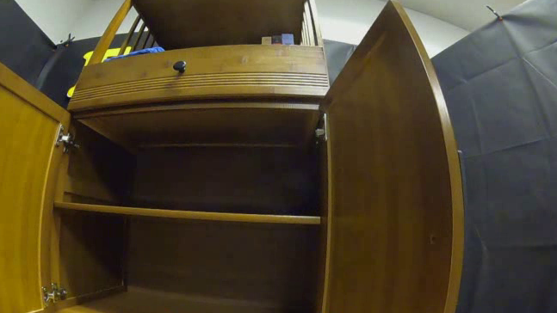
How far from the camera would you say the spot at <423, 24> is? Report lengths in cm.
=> 219 cm from the camera.
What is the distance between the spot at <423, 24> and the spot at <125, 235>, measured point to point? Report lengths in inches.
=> They're about 119 in apart.
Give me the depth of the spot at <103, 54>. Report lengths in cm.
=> 61 cm from the camera.
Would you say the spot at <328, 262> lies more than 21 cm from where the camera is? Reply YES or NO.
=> YES
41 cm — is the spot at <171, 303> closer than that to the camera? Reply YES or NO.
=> NO
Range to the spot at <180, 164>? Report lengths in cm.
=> The camera is 74 cm from the spot at <180, 164>.
